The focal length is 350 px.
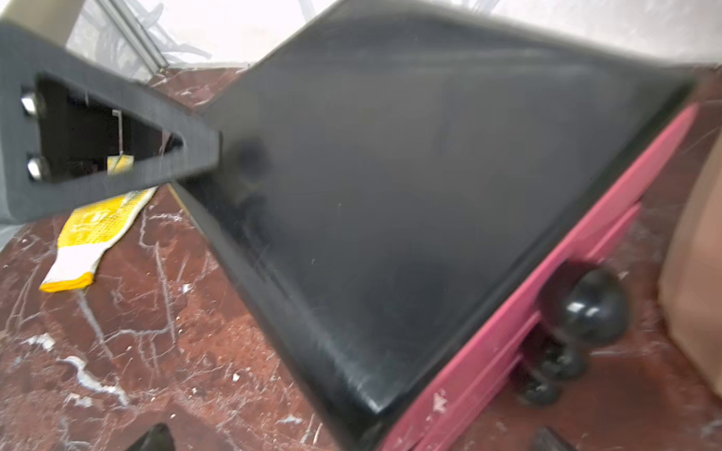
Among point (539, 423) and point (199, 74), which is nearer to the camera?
point (539, 423)

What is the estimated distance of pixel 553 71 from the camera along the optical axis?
0.507 ft

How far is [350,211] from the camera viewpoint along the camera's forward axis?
14.3cm

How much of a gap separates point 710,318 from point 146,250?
515 millimetres

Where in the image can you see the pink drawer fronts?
(469, 378)

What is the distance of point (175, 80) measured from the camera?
2.127ft

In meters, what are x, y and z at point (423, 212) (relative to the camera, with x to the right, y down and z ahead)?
(0.023, -0.004, 0.134)

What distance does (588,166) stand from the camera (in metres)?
0.13

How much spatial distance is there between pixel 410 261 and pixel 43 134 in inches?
5.56

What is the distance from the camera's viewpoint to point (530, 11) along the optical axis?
0.42m

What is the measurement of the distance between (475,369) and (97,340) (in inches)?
16.46

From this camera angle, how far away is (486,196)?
0.13 m

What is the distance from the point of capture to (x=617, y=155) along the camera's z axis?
0.416 ft

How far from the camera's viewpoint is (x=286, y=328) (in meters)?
0.13

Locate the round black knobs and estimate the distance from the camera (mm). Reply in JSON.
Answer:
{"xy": [586, 303], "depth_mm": 123}

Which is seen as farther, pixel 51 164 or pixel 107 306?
pixel 107 306

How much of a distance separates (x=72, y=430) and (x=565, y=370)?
0.42m

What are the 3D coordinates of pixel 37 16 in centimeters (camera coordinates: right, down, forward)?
(-14.9, -9.0, 16.0)

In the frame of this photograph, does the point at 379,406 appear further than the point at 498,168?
No
